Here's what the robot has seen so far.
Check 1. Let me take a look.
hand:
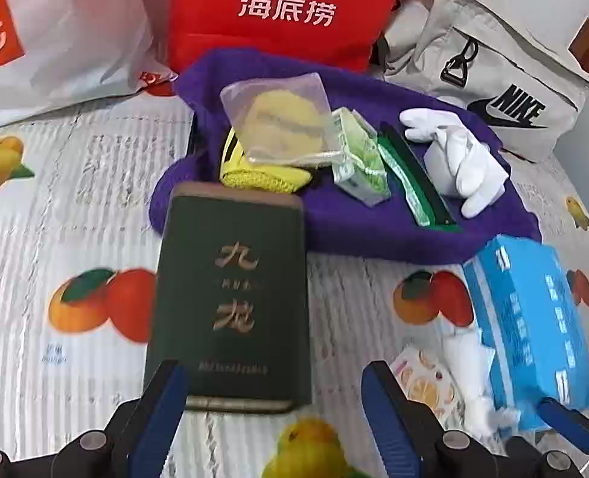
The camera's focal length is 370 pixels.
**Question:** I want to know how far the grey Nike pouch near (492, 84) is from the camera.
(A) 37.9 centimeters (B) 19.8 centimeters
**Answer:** (A) 37.9 centimeters

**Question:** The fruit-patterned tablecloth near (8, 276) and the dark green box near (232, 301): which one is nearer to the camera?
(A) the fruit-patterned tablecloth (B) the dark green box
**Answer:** (B) the dark green box

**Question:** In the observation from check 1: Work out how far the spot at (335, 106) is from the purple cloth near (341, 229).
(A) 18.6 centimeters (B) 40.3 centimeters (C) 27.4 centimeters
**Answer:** (A) 18.6 centimeters

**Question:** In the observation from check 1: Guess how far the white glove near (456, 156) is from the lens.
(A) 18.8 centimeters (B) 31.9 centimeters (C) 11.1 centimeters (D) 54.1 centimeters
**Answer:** (B) 31.9 centimeters

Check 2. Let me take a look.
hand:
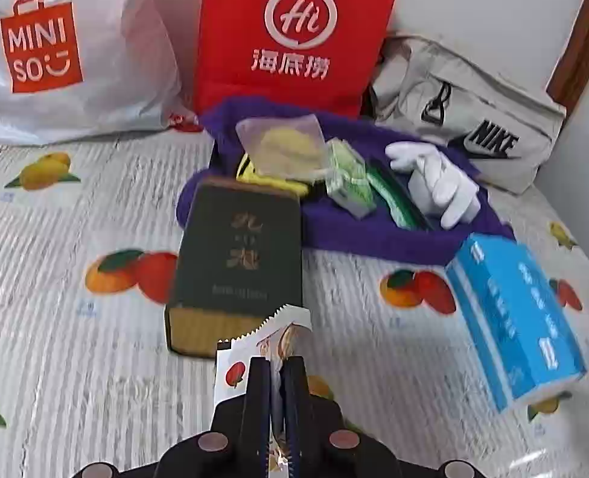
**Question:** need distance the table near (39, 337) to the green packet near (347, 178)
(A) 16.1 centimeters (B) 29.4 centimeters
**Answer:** (B) 29.4 centimeters

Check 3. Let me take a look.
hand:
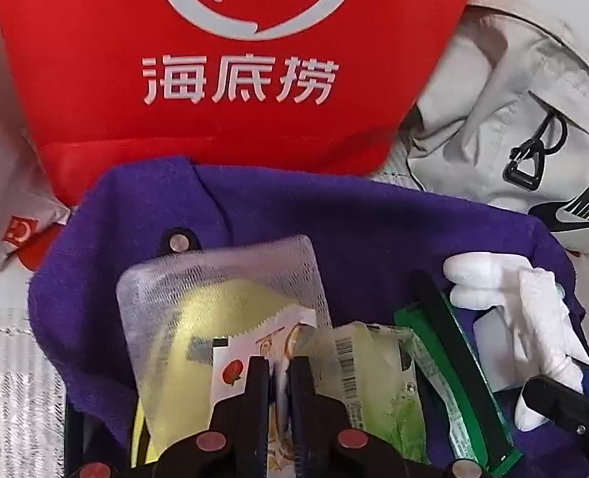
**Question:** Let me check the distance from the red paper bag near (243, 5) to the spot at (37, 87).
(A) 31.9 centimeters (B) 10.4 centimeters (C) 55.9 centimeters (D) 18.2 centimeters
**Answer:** (B) 10.4 centimeters

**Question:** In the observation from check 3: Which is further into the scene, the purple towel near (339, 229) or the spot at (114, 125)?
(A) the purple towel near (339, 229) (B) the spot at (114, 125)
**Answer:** (A) the purple towel near (339, 229)

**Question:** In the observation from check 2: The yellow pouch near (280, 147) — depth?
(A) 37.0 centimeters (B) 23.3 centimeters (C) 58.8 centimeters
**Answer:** (A) 37.0 centimeters

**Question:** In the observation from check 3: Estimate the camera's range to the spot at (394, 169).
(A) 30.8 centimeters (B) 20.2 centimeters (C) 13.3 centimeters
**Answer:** (A) 30.8 centimeters

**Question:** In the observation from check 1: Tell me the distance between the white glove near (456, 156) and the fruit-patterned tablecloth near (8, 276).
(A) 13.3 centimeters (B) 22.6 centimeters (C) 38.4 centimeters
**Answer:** (C) 38.4 centimeters

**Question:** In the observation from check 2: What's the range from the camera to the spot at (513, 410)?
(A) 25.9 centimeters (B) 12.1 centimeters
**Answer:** (A) 25.9 centimeters

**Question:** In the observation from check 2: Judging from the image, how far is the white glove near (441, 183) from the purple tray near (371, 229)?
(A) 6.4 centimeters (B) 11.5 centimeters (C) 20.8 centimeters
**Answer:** (B) 11.5 centimeters

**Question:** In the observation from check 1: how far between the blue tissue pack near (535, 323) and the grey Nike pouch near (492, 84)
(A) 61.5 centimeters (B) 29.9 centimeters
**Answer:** (B) 29.9 centimeters

